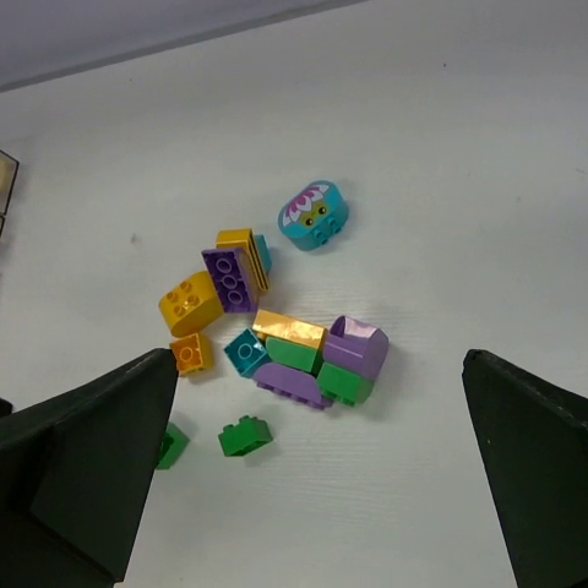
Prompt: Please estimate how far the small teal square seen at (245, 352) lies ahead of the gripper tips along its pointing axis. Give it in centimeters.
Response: around 15.6 cm

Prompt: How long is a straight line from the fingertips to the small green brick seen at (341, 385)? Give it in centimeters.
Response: around 21.4 cm

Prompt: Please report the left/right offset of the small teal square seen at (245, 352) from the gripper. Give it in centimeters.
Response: 6.3 cm left

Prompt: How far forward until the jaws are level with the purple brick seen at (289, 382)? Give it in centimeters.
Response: around 11.7 cm

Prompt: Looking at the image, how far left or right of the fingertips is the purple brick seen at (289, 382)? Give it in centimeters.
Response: 2.2 cm left

